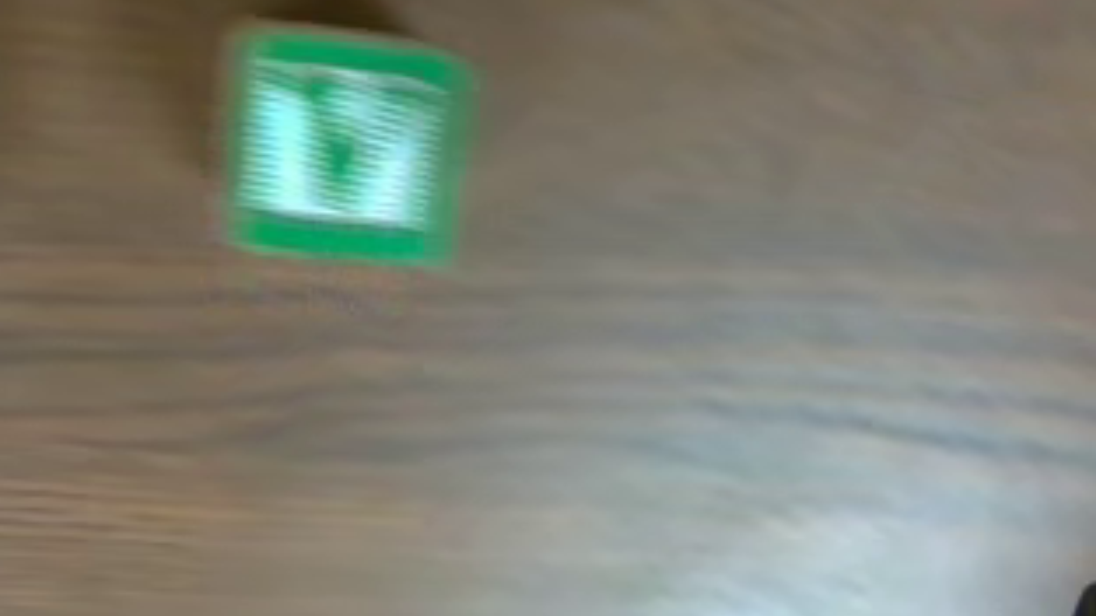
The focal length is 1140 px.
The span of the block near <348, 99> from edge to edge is 33mm.
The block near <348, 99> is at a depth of 158mm.
